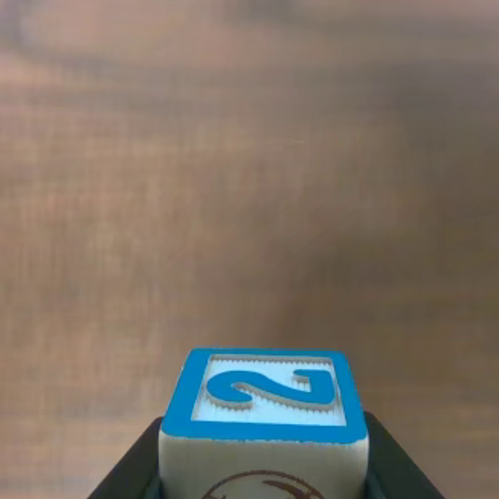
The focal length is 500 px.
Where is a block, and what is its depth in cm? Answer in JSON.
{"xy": [264, 432], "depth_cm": 7.6}
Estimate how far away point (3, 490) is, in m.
0.154
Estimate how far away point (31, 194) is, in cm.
18.1
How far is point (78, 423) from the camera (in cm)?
15.8
